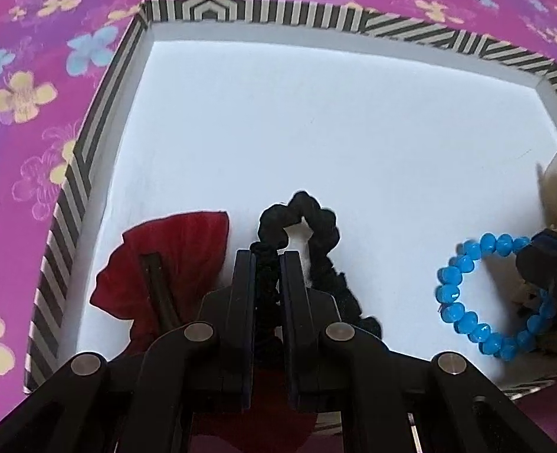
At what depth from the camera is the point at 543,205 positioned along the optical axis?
0.193 m

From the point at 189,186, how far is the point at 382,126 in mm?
116

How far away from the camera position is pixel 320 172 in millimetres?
184

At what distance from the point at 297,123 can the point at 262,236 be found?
0.270 feet

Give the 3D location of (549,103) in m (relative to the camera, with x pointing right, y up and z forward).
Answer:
(0.232, 0.093, 0.232)

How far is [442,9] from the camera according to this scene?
11.42 inches

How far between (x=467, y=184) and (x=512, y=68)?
5.28 inches

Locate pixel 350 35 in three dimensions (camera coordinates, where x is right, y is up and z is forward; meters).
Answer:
(0.049, 0.125, 0.215)

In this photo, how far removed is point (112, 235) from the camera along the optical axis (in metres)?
0.156

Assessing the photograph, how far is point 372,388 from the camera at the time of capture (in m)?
0.066

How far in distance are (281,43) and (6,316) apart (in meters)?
0.230

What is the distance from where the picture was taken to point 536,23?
326 millimetres

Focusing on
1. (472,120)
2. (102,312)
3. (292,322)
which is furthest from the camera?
(472,120)

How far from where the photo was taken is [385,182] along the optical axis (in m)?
0.186

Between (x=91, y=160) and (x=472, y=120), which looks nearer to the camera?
(x=91, y=160)

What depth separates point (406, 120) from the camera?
0.207 meters

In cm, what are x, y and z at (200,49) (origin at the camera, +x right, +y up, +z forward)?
(-5.1, 11.5, 21.5)

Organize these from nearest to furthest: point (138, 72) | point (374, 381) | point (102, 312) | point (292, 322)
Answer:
1. point (374, 381)
2. point (292, 322)
3. point (102, 312)
4. point (138, 72)

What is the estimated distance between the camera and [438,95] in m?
0.221

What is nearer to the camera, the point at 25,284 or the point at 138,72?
the point at 25,284

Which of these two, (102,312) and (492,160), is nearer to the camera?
(102,312)

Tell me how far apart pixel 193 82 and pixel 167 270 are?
0.122 metres

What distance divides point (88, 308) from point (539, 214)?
255 millimetres
